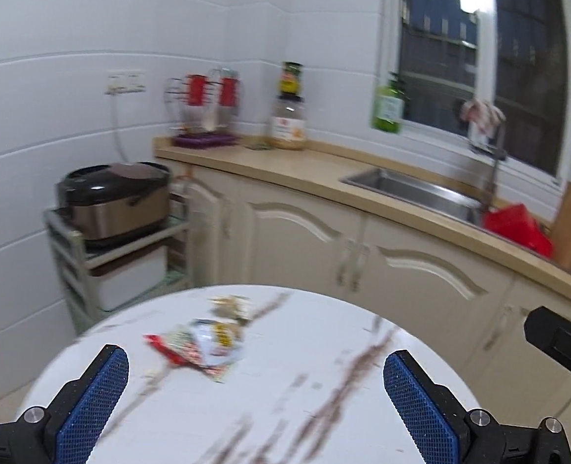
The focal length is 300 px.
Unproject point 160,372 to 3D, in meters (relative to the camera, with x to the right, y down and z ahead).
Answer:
(-0.151, 0.170, 0.341)

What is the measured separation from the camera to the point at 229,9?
4.190 feet

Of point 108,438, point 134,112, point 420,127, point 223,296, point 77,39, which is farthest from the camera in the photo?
point 420,127

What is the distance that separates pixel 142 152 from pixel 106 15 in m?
0.606

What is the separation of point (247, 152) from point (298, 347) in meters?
0.941

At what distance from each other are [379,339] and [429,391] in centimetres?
40.0

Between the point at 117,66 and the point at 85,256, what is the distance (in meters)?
0.711

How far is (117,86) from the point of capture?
3.221ft

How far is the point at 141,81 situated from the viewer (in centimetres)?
106.5

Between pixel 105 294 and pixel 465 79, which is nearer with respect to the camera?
pixel 105 294

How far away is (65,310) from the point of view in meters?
1.024

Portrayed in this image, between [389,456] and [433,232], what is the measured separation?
24.29 inches

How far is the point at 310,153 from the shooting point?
1.382 m

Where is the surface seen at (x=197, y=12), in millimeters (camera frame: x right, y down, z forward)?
(-357, -1003, 1143)

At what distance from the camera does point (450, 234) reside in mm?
747

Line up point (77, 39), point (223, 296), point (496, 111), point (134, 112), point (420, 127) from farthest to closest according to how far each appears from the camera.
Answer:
point (420, 127) → point (134, 112) → point (496, 111) → point (77, 39) → point (223, 296)

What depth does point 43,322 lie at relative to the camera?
0.937 metres

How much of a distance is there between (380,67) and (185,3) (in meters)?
0.897

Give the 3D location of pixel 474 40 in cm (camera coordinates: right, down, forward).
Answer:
(87.7, -90.1, 106.6)

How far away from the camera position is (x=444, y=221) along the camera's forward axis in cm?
77.1

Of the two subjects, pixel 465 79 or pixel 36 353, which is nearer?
pixel 36 353

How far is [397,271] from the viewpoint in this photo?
869 millimetres

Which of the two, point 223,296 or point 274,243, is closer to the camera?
point 223,296
